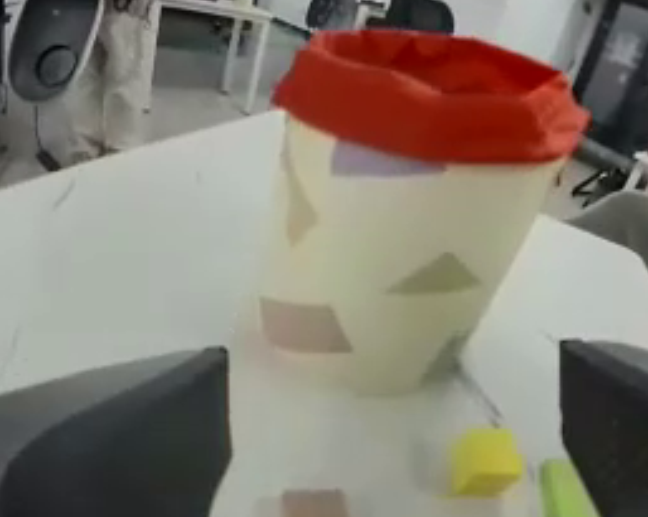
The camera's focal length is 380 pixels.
Input: the depth at the surface at (472, 102) (cm)? A rough figure will do.
Output: 14
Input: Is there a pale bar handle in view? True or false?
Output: false
